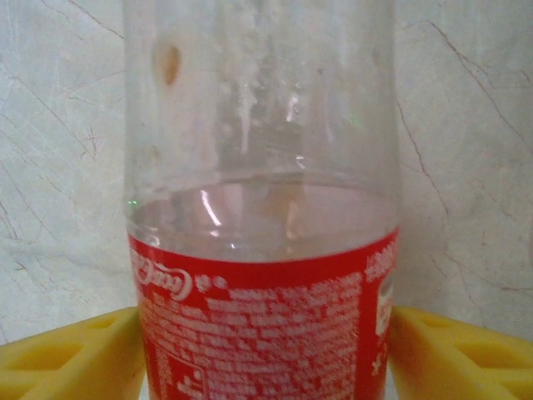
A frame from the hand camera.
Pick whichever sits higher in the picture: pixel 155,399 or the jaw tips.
the jaw tips

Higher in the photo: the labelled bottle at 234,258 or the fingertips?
the labelled bottle at 234,258

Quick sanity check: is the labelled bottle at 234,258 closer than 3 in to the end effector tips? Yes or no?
yes

